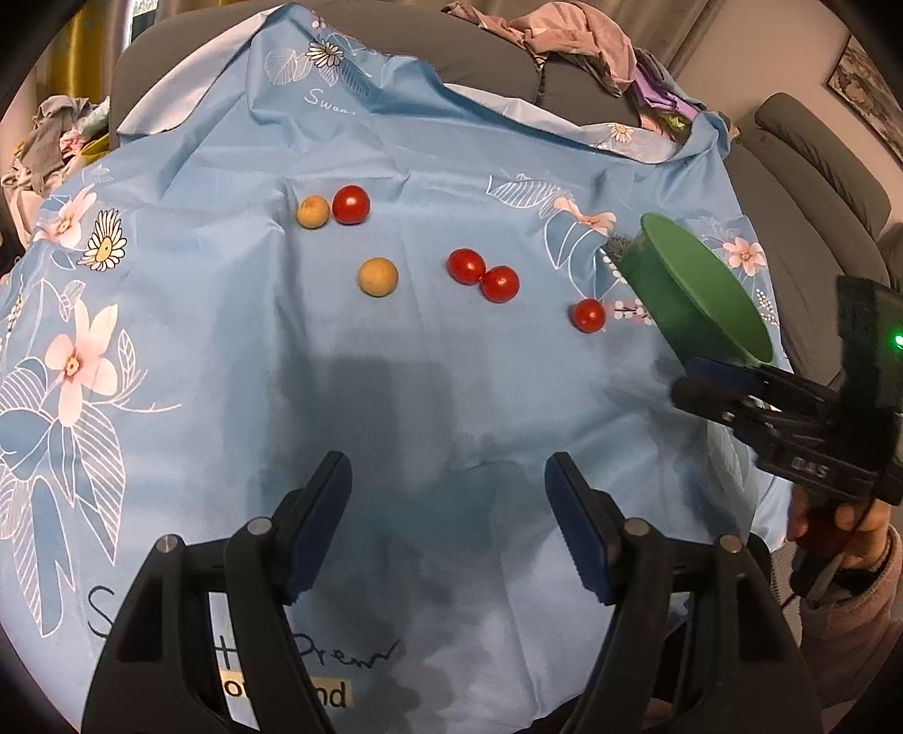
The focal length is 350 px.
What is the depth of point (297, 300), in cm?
19.5
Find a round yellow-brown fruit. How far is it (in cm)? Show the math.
Location: (377, 276)
Edge pixels: (357, 277), (398, 277)
Size in the image = 398 - 357 = 41 px
Physical size ≈ 2.7 cm
Depth = focal length * physical size / size in the image = 350 * 2.7 / 41 = 23.0 cm
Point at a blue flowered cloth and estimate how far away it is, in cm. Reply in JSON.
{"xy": [192, 345], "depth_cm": 16.2}
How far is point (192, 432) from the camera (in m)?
0.140
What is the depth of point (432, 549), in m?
0.136
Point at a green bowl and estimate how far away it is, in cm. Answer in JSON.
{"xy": [694, 299], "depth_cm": 22.3}
